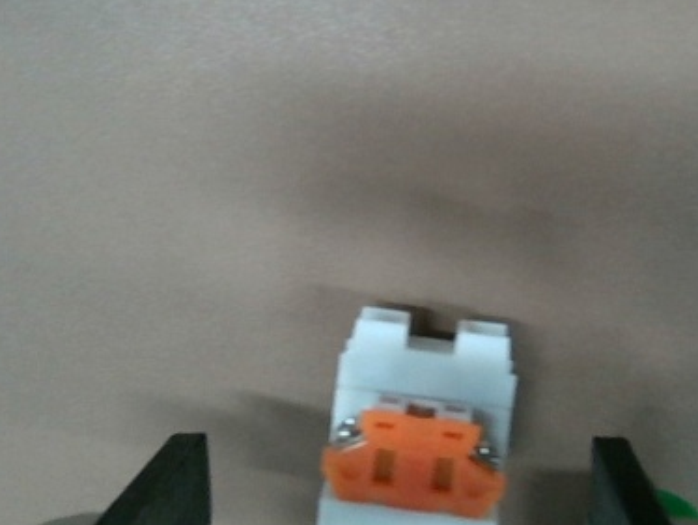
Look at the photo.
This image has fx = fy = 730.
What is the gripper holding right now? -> Nothing, its jaws are open
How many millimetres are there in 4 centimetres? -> There are 40 millimetres in 4 centimetres.
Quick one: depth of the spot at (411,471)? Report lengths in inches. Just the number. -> 5.8
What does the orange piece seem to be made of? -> It seems to be made of plastic.
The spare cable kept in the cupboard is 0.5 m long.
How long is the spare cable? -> 0.5 m
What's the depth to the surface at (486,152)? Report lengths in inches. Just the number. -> 6.2
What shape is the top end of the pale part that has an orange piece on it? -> It is blocky, with a squared notch cut between two raised corners.
